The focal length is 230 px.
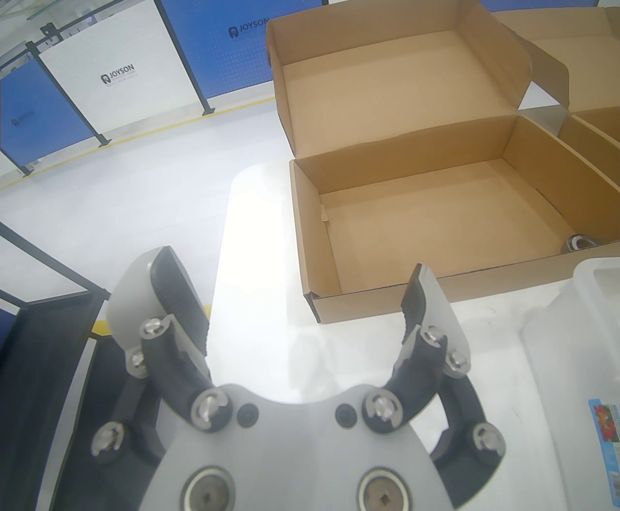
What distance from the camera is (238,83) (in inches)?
97.45

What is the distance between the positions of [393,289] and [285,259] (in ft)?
0.516

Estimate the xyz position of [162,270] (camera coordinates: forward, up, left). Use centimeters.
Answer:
(9.5, -0.5, 5.7)

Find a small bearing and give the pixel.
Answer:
(579, 241)

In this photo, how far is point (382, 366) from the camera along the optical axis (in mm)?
215

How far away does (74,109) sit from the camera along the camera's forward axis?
2516 mm

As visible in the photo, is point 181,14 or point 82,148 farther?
point 82,148

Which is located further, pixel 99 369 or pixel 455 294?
pixel 99 369

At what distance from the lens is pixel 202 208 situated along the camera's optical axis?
5.295ft

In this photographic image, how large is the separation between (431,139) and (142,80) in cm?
329.4

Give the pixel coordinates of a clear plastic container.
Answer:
(570,368)

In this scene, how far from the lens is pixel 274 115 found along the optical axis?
2.309m

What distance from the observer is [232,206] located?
0.393 meters

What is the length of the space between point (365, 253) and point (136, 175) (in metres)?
2.565

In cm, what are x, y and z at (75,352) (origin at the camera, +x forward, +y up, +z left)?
(60.1, -26.0, 61.6)

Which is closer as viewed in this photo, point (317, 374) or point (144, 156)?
point (317, 374)

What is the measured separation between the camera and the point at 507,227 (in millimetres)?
266

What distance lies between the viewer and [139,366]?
0.076 metres

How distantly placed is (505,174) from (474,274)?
0.237 metres
